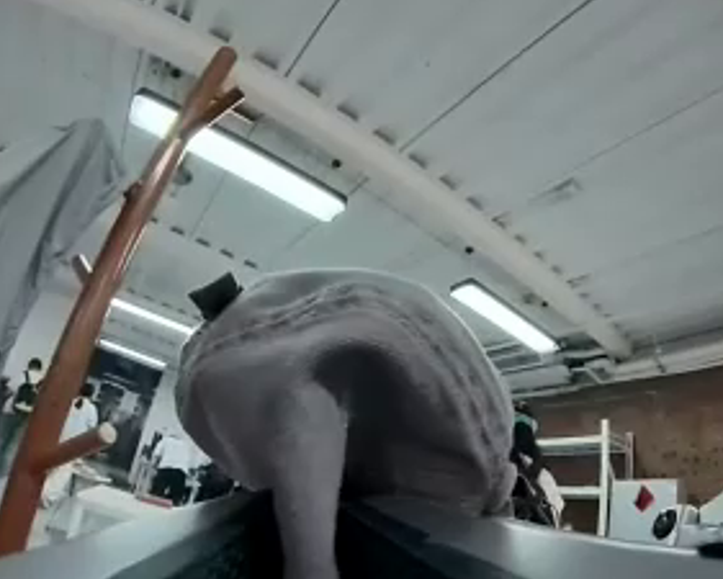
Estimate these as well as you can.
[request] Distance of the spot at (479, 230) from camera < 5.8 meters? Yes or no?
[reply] yes
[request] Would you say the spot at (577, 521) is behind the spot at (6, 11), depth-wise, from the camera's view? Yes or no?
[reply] yes
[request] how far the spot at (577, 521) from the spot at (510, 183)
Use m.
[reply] 3.33
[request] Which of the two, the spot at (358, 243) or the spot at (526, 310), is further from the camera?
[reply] spot at (526, 310)
